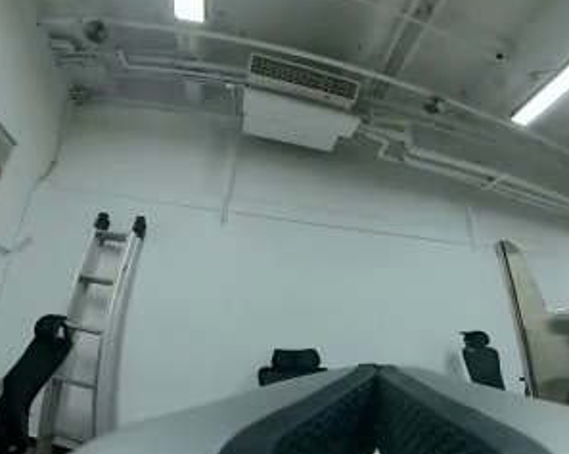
depth check: the spot at (207, 334) vs the spot at (140, 136), which is farther
the spot at (140, 136)

Estimate, in the real 3D scene, the distance from the spot at (244, 56) to the spot at (332, 249).
3.55 m

Say the depth of the spot at (332, 249).
4.68 m

How far is the spot at (535, 144) from where the picture was taken?
5.14 m

